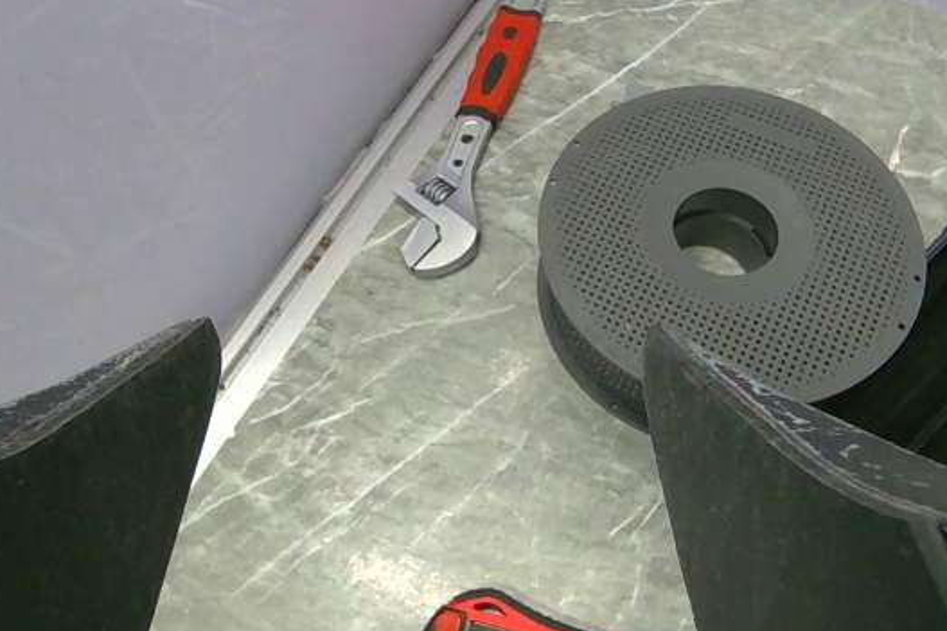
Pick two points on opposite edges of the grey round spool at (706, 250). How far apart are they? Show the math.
Actual size ~ 20.2 cm
Endpoints: (537, 276), (917, 219)
Size in pixels = sqrt((917 - 537)**2 + (276 - 219)**2) = 384 px
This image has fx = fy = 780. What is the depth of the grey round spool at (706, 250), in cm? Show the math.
Distance from the camera = focal length * actual size / size in pixels = 780 * 20.2 / 384 = 41.0 cm
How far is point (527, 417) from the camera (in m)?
0.44
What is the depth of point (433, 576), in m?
0.40
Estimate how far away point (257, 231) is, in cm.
49.9
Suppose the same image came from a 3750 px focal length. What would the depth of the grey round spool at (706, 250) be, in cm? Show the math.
Distance from the camera = focal length * actual size / size in pixels = 3750 * 20.2 / 384 = 197.3 cm
